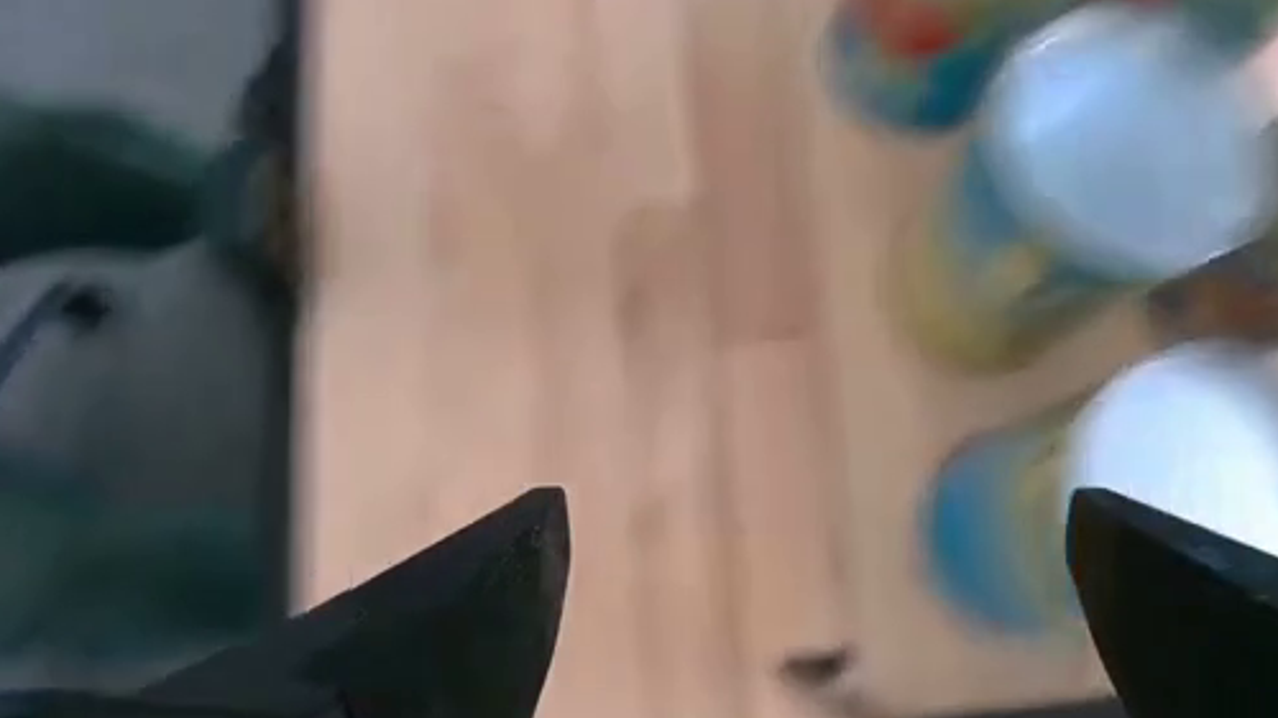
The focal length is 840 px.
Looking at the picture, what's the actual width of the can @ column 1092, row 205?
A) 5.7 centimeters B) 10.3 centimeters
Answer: A
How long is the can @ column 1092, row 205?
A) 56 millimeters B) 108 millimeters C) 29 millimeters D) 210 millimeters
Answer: B
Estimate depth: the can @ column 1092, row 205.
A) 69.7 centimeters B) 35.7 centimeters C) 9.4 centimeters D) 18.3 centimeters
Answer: D
